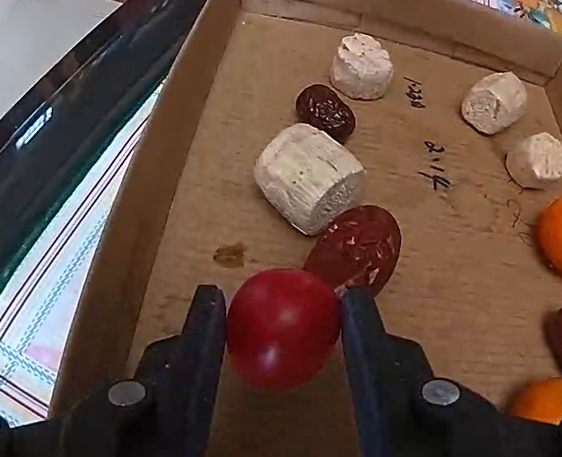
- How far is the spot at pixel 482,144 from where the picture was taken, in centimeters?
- 22.2 centimeters.
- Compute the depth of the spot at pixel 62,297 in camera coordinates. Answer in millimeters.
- 153 millimeters.
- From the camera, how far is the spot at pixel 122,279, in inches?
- 5.5 inches.
